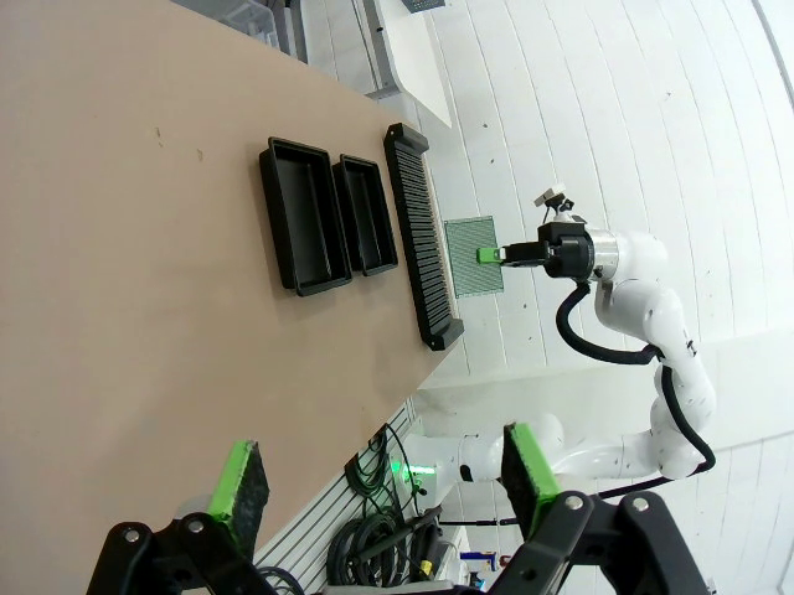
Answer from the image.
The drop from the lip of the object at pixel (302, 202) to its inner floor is 28 mm.
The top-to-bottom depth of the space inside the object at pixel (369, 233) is 23 mm.
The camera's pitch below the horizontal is 22°.
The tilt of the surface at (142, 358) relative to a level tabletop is 0°.
